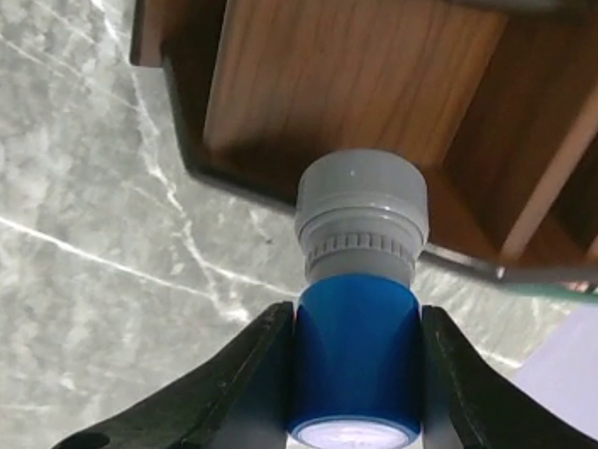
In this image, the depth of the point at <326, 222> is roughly 14.9 cm.
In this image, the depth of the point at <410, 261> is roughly 14.7 cm.
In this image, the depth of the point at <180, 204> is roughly 32.7 cm.
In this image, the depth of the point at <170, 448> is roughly 6.8 cm.
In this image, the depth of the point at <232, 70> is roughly 18.3 cm.
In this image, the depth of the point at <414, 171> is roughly 15.7 cm.
